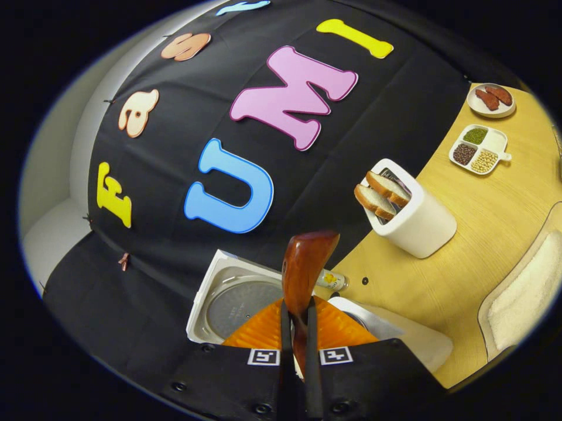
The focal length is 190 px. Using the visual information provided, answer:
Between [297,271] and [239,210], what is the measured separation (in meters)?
0.58

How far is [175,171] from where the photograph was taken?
0.61 m

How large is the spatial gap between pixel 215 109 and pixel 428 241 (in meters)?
0.72

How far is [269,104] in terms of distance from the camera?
49.5cm

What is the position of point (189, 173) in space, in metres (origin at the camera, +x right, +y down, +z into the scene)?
(-0.330, -0.150, 0.614)

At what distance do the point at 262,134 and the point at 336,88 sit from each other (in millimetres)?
293

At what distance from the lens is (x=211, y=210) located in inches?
25.98

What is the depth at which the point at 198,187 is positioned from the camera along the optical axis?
0.63 meters

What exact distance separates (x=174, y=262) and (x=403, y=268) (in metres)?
0.86

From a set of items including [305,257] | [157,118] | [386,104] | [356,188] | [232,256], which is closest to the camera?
[305,257]

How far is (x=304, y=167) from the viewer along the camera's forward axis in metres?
0.58

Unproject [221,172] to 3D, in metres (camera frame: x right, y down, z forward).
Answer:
(-0.202, -0.146, 0.605)

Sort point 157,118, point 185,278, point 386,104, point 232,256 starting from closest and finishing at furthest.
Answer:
point 232,256 < point 386,104 < point 157,118 < point 185,278

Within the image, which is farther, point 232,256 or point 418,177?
point 418,177

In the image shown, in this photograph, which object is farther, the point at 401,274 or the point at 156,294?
the point at 156,294

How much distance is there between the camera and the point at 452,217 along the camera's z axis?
10.30 inches

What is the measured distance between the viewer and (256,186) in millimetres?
616

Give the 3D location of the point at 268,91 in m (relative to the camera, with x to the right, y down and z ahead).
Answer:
(-0.048, -0.419, 0.474)

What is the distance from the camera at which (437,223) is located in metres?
0.26

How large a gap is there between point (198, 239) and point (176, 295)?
39.4cm

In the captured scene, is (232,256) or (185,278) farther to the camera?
(185,278)

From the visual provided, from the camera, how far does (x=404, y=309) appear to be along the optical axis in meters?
0.30

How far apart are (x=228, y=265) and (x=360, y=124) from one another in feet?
1.85
